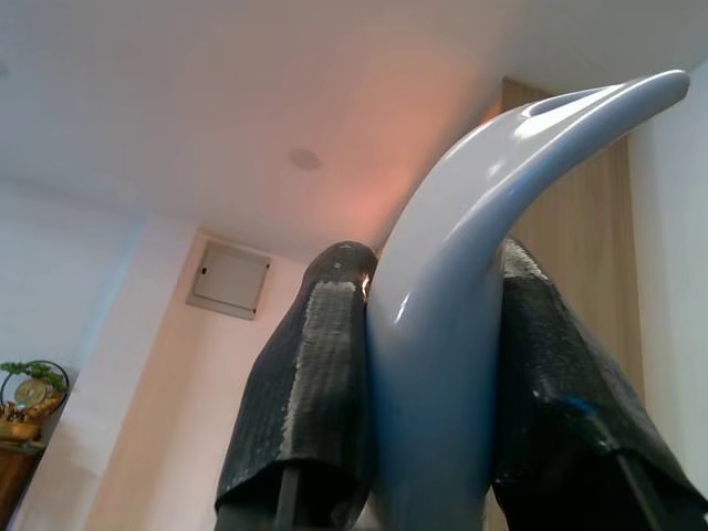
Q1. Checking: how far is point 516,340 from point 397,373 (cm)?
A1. It comes to 1.7 cm.

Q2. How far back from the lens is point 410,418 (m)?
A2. 0.062 m, roughly.

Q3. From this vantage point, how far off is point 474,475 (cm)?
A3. Estimated at 6.5 cm.

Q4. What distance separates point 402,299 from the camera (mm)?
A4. It's 63 mm away.

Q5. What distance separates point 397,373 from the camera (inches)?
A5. 2.4 in, roughly.

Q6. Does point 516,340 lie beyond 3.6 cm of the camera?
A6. yes

